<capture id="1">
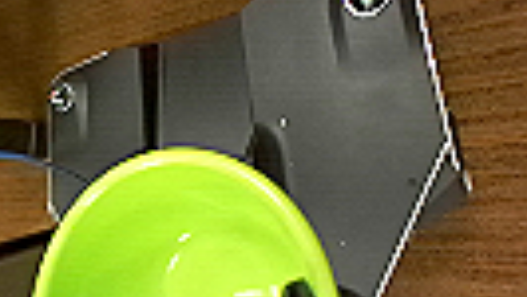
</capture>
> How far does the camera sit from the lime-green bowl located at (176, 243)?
170 mm.
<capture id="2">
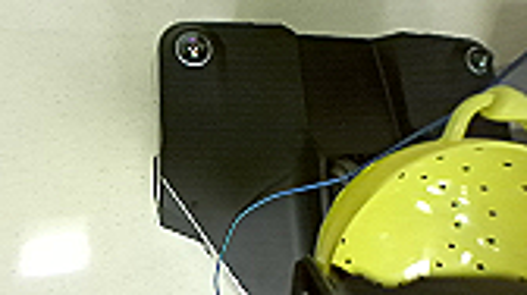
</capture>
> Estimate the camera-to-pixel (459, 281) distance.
118 mm.
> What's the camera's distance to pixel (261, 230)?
404 mm.
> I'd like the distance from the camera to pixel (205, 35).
450 mm.
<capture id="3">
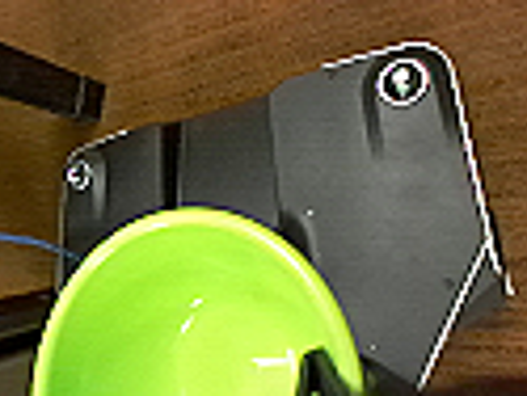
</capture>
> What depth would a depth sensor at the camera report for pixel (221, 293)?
166 mm.
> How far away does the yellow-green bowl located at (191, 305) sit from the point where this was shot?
168 mm.
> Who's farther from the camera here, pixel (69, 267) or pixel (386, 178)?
Pixel (69, 267).
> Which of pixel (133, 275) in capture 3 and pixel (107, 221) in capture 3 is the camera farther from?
Pixel (107, 221) in capture 3.
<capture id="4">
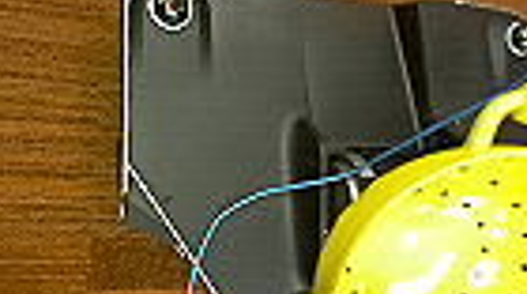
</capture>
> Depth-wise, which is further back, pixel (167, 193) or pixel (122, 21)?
Pixel (122, 21).
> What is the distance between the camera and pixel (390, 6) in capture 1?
421 mm.
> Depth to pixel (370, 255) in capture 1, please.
414 mm.
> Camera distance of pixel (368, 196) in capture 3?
442 mm.
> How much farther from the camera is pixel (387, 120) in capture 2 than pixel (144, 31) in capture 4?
114 mm.
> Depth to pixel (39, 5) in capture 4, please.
515 mm.
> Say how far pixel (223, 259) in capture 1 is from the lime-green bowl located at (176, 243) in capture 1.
24 mm.
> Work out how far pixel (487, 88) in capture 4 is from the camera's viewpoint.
544 mm.
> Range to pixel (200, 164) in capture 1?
137 mm.
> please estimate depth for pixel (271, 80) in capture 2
464 mm.
